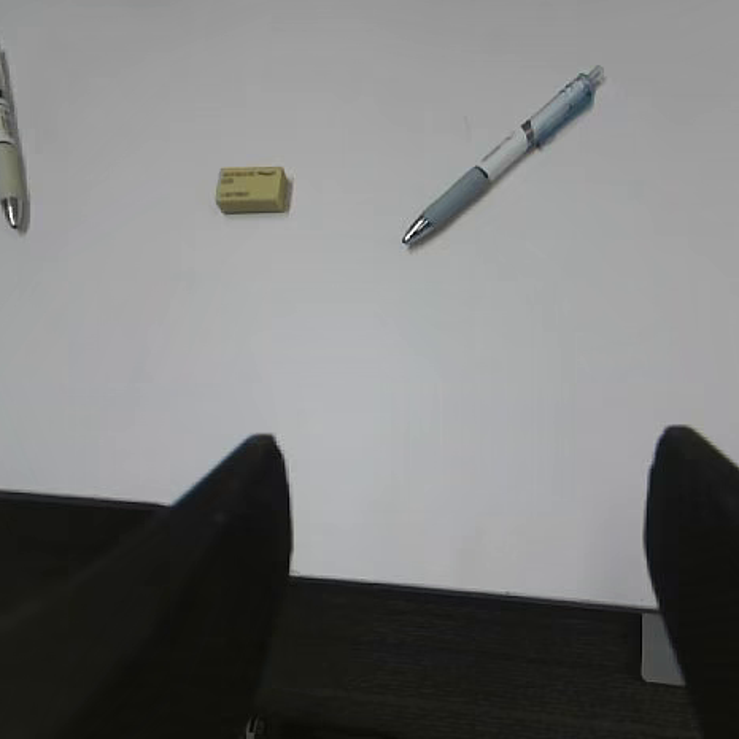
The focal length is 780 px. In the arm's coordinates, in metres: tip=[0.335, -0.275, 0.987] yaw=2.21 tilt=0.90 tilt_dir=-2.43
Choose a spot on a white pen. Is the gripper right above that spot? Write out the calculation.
White pen: pixel (2, 135)
Spot straight below the gripper: (533, 699)
Error right in the picture ~ -0.258 m
Error up in the picture ~ 0.249 m
Picture right, in the arm's axes = (cos(yaw), sin(yaw)) = (cos(2.21), sin(2.21)) = (-0.597, 0.803)
Picture up, in the arm's axes = (-sin(yaw), cos(yaw)) = (-0.803, -0.597)
Move = error right * picture right + error up * picture up = -0.258 * (-0.597, 0.803) + 0.249 * (-0.803, -0.597) = (-0.046, -0.356) m
Goal = tip + move = (0.335, -0.275) + (-0.046, -0.356) = (0.289, -0.631) m
Length of the move = sqrt((-0.046)**2 + (-0.356)**2) = 0.359 m
Lined up (within 0.02 m)? 0.359 >= 0.02, so no
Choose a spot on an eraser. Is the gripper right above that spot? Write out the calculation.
Eraser: pixel (255, 191)
Spot straight below the gripper: (533, 699)
Error right in the picture ~ -0.119 m
Error up in the picture ~ 0.204 m
Picture right, in the arm's axes = (cos(yaw), sin(yaw)) = (cos(2.21), sin(2.21)) = (-0.597, 0.803)
Picture up, in the arm's axes = (-sin(yaw), cos(yaw)) = (-0.803, -0.597)
Move = error right * picture right + error up * picture up = -0.119 * (-0.597, 0.803) + 0.204 * (-0.803, -0.597) = (-0.093, -0.217) m
Goal = tip + move = (0.335, -0.275) + (-0.093, -0.217) = (0.242, -0.492) m
Length of the move = sqrt((-0.093)**2 + (-0.217)**2) = 0.236 m
Lined up (within 0.02 m)? 0.236 >= 0.02, so no
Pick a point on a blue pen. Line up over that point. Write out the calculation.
Blue pen: pixel (506, 154)
Spot straight below the gripper: (533, 699)
Error right in the picture ~ 0.005 m (measured in the arm's xy plane; from this camera angle, the point appears left of the landing spot)
Error up in the picture ~ 0.222 m
Picture right, in the arm's axes = (cos(yaw), sin(yaw)) = (cos(2.21), sin(2.21)) = (-0.597, 0.803)
Picture up, in the arm's axes = (-sin(yaw), cos(yaw)) = (-0.803, -0.597)
Move = error right * picture right + error up * picture up = 0.005 * (-0.597, 0.803) + 0.222 * (-0.803, -0.597) = (-0.181, -0.129) m
Goal = tip + move = (0.335, -0.275) + (-0.181, -0.129) = (0.154, -0.404) m
Length of the move = sqrt((-0.181)**2 + (-0.129)**2) = 0.222 m
Lined up before moving (within 0.02 m)? 0.222 >= 0.02, so no
